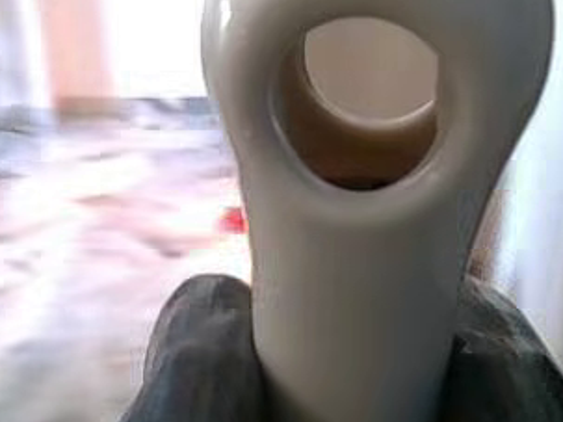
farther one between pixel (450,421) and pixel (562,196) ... pixel (562,196)
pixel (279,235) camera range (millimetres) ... 68
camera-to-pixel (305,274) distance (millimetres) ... 68
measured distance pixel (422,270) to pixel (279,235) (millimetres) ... 13
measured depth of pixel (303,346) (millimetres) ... 71
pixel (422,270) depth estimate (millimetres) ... 67
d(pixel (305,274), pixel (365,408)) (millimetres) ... 16
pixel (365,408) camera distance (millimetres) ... 73
